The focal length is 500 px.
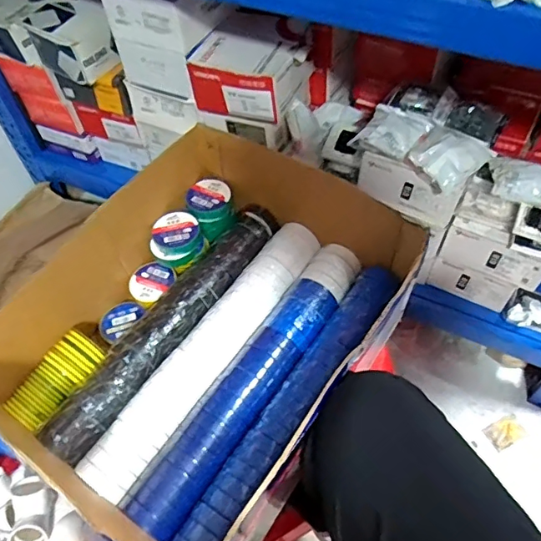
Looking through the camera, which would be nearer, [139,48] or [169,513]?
[169,513]

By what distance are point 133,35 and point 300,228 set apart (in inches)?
19.44

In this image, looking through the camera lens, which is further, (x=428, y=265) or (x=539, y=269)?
(x=428, y=265)

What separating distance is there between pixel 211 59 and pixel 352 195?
44.2cm

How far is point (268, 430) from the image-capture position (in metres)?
0.560

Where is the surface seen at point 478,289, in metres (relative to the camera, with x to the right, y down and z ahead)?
(0.406, 0.037, 0.981)

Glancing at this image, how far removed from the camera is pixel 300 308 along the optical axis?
2.107ft

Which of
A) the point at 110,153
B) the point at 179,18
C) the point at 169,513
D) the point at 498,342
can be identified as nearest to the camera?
the point at 169,513

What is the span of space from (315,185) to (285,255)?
106 mm

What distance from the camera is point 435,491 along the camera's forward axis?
1.277 ft

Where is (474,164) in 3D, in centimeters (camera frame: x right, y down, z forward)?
(32.5, -16.8, 80.0)

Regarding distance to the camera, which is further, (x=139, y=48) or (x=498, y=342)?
(x=498, y=342)

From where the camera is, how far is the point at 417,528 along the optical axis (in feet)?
1.199

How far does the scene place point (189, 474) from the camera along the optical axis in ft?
1.761

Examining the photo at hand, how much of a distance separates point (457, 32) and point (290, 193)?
0.280m

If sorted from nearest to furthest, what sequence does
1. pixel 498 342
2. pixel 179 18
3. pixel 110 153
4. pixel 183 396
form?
pixel 183 396 < pixel 179 18 < pixel 498 342 < pixel 110 153

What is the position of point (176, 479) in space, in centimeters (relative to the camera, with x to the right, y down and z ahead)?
(-10.0, 22.2, 53.4)

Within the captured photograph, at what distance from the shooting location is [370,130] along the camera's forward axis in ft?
2.720

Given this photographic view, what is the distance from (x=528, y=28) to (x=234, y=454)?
57.8 cm

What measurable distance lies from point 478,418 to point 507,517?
2.522 feet

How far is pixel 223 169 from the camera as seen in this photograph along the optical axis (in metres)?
0.720

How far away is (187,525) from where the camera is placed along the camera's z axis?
20.16 inches

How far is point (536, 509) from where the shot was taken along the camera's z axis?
98.0 cm
